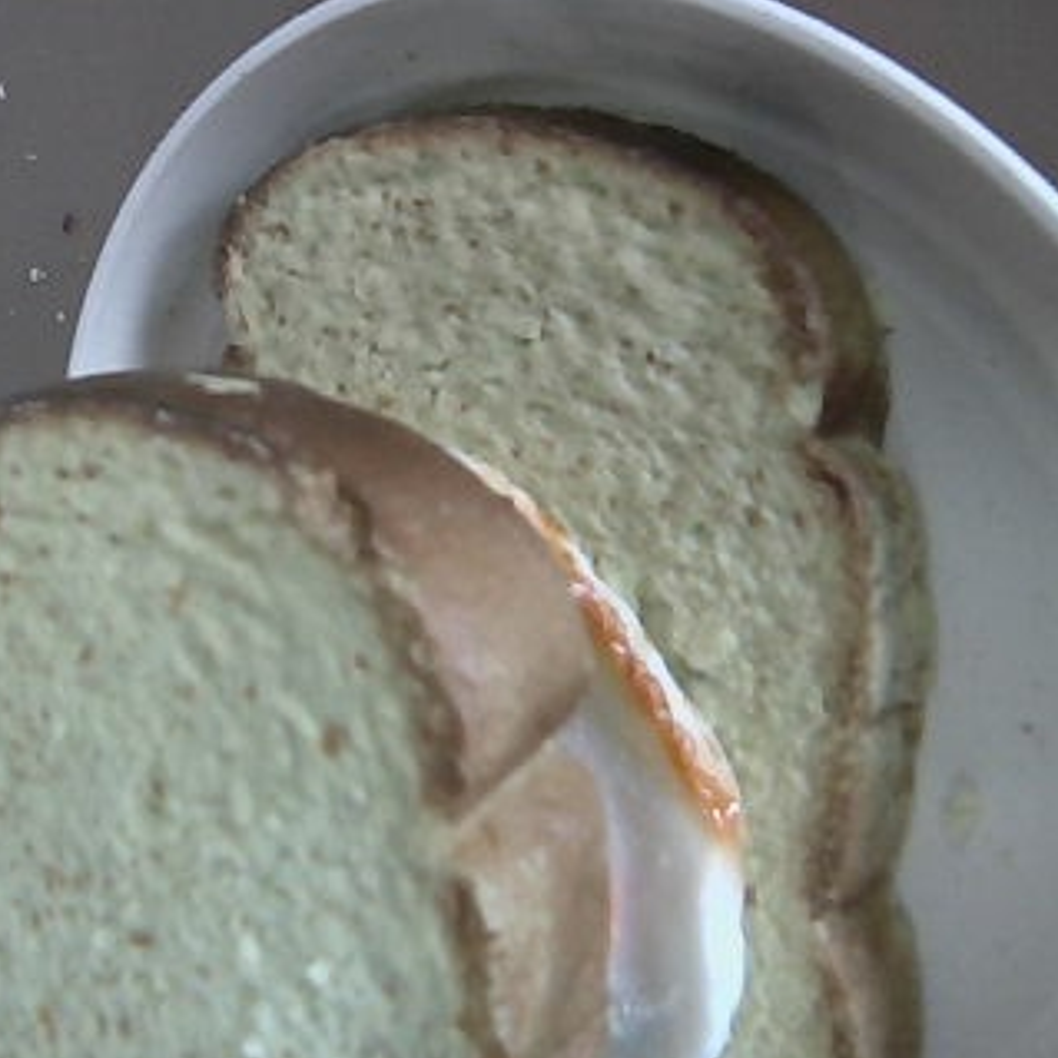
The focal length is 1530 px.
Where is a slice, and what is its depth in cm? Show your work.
Pixel: (598, 303)
Opposite edges: (434, 117), (918, 990)
Size in the image = sqrt((918 - 434)**2 + (990 - 117)**2) = 998 px
Real size ~ 13.3 cm
Distance from the camera = focal length * real size / size in the image = 1530 * 13.3 / 998 = 20.4 cm
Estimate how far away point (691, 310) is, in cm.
18.8
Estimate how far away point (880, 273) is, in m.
0.189
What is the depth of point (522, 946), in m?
0.128
